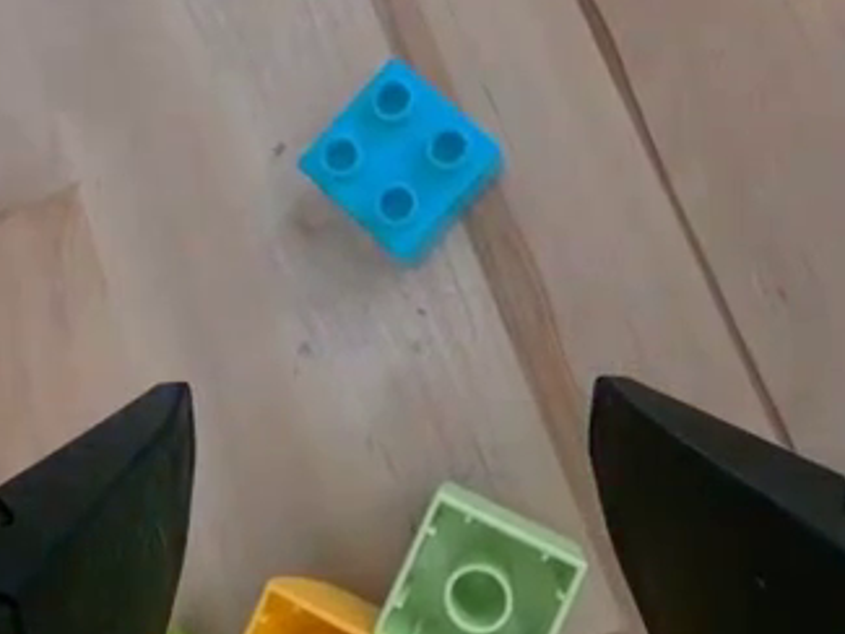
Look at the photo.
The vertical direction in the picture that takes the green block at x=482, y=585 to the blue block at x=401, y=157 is up.
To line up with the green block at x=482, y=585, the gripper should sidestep right.
